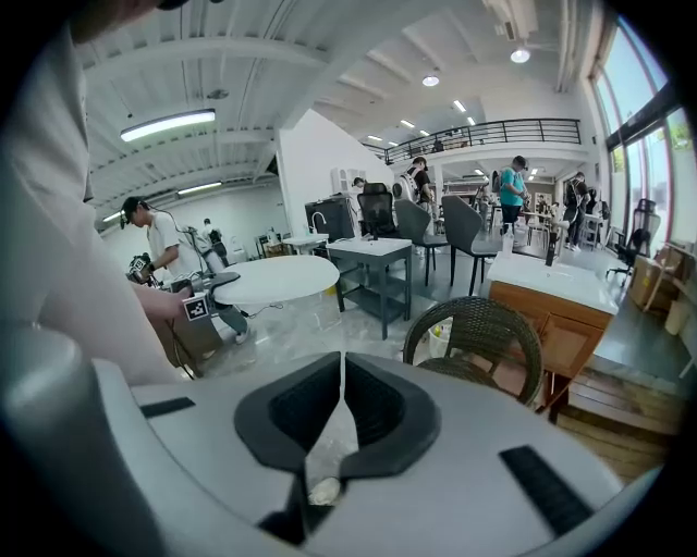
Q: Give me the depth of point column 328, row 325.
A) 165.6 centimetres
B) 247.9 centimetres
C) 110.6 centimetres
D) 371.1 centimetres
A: A) 165.6 centimetres
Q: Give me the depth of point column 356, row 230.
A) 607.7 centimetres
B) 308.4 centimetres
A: B) 308.4 centimetres
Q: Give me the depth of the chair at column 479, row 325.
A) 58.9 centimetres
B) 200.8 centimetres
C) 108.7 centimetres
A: A) 58.9 centimetres
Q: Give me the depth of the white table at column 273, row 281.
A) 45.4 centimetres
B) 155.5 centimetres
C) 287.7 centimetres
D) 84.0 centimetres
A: A) 45.4 centimetres
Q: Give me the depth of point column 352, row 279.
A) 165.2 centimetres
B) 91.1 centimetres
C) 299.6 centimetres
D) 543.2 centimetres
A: A) 165.2 centimetres
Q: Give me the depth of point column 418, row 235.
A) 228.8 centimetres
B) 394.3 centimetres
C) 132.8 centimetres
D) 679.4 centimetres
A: C) 132.8 centimetres
